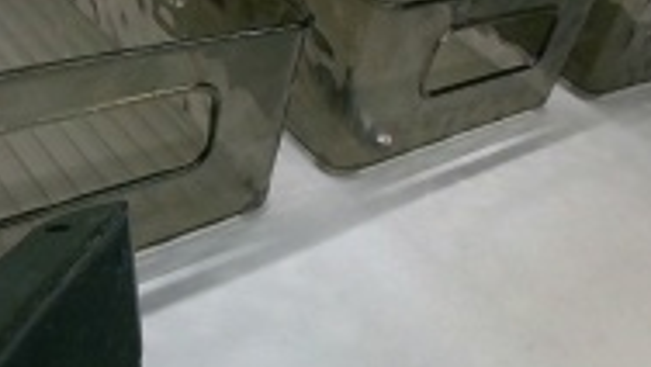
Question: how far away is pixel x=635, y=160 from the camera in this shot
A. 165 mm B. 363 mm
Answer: B.

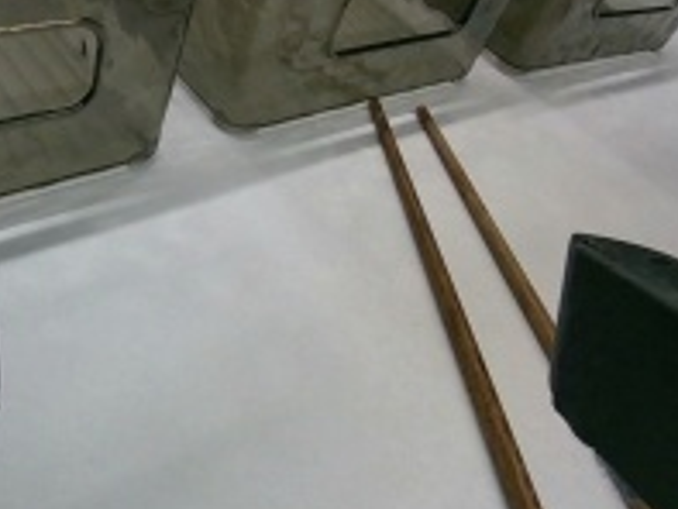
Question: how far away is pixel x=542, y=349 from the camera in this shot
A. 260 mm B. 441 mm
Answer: A.

